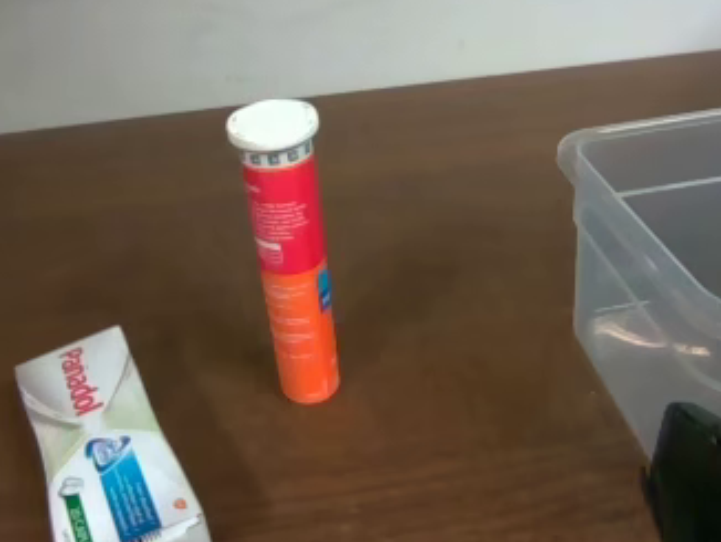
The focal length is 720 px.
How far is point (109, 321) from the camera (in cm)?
39.4
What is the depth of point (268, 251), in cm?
28.6
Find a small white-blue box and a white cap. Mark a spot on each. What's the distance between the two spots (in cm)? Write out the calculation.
Small white-blue box: at (113, 465), depth ≈ 26.5 cm
White cap: at (273, 124), depth ≈ 26.7 cm
Gap across the image ≈ 13.9 cm
Depth gap = 26.7 - 26.5 = 0.2 cm
Distance = √(gap across the image² + depth gap²) = √(13.9² + 0.2²) = 13.9 cm
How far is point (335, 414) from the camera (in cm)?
32.0
